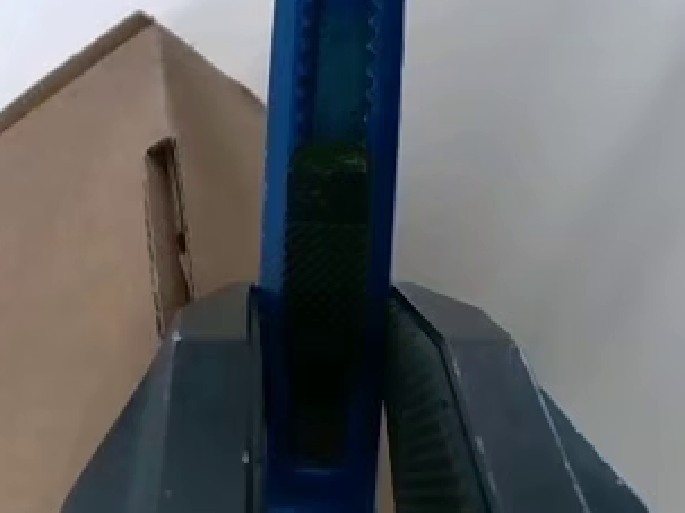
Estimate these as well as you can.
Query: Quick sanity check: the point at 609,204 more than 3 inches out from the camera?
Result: Yep.
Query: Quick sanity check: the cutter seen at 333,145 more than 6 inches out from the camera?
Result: Nope.
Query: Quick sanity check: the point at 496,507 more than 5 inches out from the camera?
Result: Nope.
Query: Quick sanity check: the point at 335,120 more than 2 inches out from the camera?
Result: Yep.
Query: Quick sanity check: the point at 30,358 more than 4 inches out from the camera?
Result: Yep.
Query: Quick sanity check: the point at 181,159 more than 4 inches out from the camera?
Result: Yep.
